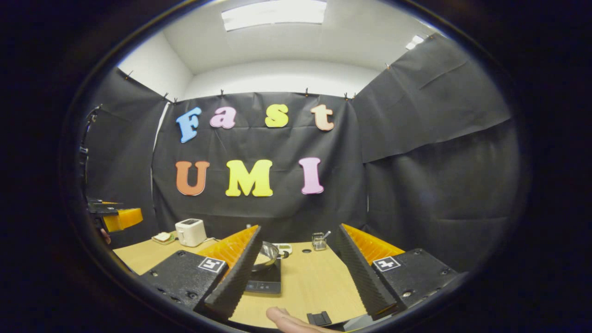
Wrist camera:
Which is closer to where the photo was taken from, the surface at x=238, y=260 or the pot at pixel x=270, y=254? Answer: the surface at x=238, y=260
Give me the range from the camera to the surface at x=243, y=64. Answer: 160 cm
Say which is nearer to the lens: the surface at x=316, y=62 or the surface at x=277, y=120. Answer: the surface at x=277, y=120
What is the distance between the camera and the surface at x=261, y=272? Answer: 46 cm
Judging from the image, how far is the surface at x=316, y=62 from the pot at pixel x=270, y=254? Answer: 256 cm
